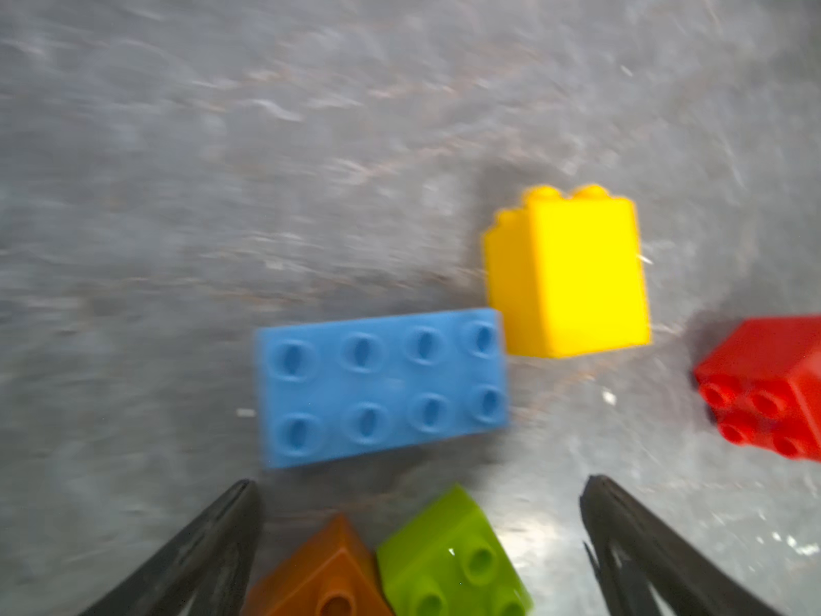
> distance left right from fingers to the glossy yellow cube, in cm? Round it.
right by 4 centimetres
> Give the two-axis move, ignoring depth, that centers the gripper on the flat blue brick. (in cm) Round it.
left by 1 centimetre and up by 3 centimetres
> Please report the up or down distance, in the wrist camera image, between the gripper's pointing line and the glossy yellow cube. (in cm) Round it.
up by 5 centimetres
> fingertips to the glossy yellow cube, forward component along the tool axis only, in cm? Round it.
2 centimetres
